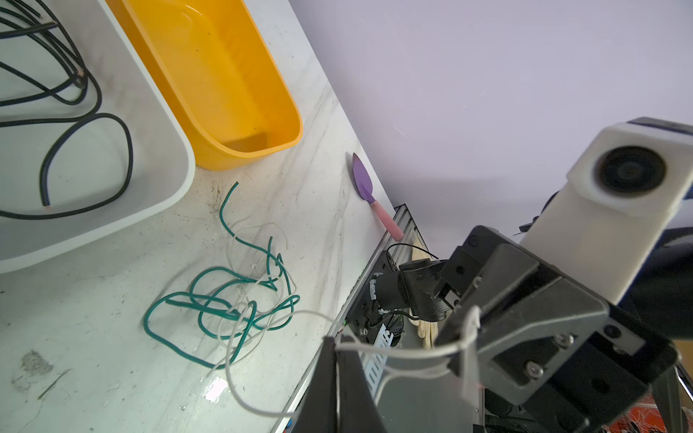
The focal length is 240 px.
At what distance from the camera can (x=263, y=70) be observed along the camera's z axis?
0.352m

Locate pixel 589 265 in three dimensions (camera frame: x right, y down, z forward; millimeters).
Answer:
(132, 26, 129)

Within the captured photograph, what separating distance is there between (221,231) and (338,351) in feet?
0.802

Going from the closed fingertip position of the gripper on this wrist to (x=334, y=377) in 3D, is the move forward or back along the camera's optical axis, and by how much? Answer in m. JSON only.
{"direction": "back", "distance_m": 0.023}

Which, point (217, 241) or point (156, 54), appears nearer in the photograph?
point (156, 54)

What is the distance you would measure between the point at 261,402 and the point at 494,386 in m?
0.238

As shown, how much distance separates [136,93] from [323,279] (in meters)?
0.301

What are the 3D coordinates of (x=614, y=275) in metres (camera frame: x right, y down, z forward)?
(0.138, 0.029, 0.122)

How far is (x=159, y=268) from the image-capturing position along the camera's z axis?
22.8cm

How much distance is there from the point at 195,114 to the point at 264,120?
10.0 centimetres

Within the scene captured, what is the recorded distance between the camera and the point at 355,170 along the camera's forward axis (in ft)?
1.767

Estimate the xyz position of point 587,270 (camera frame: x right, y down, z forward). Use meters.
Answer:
(0.132, 0.029, 0.130)

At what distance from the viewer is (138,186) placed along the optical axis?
0.760 ft

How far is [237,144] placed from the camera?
13.14 inches

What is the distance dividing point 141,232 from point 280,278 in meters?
0.157

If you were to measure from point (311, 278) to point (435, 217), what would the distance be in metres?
0.465

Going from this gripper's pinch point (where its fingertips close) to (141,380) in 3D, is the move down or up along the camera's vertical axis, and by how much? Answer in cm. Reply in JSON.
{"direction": "down", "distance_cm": 7.6}

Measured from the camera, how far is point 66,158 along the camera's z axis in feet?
0.659

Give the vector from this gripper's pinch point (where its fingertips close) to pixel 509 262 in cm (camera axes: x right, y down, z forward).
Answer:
(9.3, -2.6, 3.8)

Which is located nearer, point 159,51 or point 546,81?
point 159,51

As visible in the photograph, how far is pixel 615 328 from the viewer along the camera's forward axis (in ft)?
0.393

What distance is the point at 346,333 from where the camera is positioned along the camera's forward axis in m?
0.386

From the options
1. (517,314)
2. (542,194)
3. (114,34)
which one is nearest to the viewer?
(517,314)

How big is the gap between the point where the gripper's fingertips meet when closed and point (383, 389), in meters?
0.394

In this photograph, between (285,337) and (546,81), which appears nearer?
(285,337)

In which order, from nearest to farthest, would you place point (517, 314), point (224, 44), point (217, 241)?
1. point (517, 314)
2. point (217, 241)
3. point (224, 44)

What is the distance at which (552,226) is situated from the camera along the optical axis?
0.141 m
